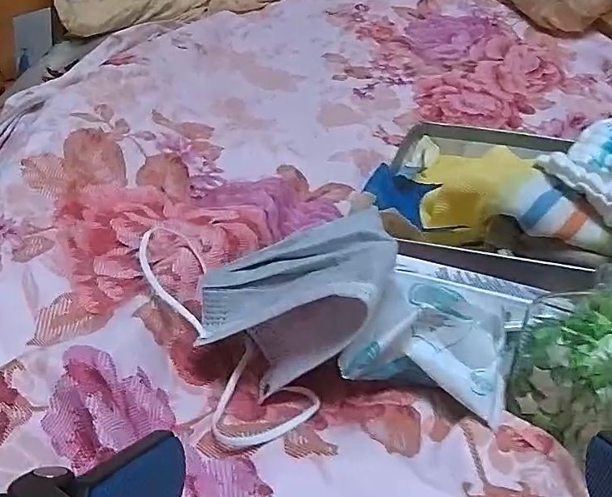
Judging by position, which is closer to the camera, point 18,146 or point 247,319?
point 247,319

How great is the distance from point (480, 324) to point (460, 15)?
0.703 m

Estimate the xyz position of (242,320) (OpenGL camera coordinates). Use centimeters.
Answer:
(-2.8, -3.1, -27.0)

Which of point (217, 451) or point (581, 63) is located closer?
point (217, 451)

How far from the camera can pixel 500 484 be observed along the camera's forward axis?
241mm

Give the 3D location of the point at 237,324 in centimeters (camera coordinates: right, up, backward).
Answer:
(-3.0, -3.2, -26.8)

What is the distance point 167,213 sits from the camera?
412 millimetres

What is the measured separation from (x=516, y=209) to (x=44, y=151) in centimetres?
31.4

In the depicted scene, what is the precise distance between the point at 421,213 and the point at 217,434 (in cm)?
25.6

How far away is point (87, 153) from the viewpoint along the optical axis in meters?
0.407

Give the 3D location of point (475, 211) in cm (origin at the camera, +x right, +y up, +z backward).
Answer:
(11.4, 2.5, -41.1)

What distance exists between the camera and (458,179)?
0.416 meters

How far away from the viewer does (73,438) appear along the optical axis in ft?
0.729

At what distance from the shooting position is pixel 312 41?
0.816 meters

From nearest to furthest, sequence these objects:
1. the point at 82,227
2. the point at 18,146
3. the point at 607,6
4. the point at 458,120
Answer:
the point at 82,227 → the point at 18,146 → the point at 458,120 → the point at 607,6

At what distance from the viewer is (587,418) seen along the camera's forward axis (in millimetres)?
257

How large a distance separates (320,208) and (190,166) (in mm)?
108

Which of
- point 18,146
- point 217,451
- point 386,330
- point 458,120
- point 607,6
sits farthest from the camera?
point 607,6

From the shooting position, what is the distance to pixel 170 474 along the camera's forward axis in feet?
0.417

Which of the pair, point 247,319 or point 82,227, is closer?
point 247,319

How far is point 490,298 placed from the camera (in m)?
0.320

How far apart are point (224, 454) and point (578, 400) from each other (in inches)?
6.36

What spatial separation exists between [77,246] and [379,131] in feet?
1.285
